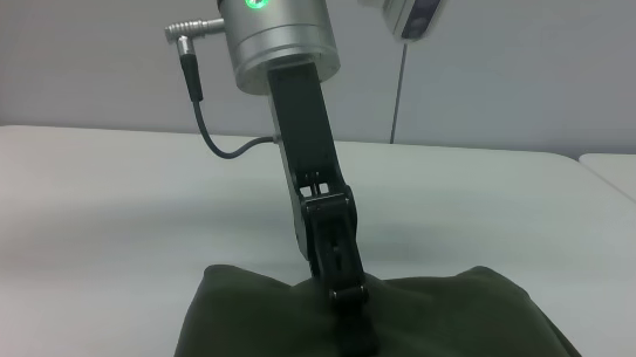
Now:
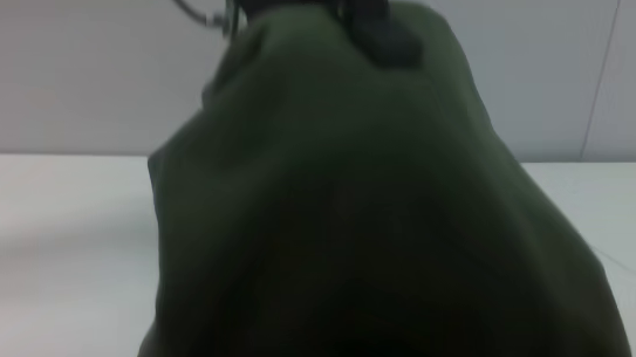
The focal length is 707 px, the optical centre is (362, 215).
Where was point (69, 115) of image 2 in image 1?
[164, 92]
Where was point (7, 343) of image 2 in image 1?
[84, 340]
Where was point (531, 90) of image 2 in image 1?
out of view
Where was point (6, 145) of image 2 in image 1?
[102, 120]
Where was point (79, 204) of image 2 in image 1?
[168, 186]
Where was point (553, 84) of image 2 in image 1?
out of view
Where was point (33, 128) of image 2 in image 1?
[129, 104]
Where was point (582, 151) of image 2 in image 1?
out of view
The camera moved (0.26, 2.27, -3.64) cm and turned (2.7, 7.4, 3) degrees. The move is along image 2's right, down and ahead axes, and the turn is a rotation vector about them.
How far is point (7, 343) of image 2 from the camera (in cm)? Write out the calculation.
Same point in image 1: (84, 340)
Lens distortion: small
Without the rotation = (84, 340) rotated by (-2.7, -7.4, -3) degrees = (-23, 402)
Disparity in y = 402 - 343 = 59 px
Pixels from centre = 402 - 215 = 187 px
Depth = (focal length · move down - pixels from centre · move ahead) / disparity = (707 · 2.27 - 187 · (-3.64)) / 59 = (1604.89 - (-680.68)) / 59 = 2285.57 / 59 = 38.7 cm
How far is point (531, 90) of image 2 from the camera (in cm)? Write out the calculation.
Same point in image 1: out of view, so can't triangulate
Depth by eye ≈ 88.8 cm
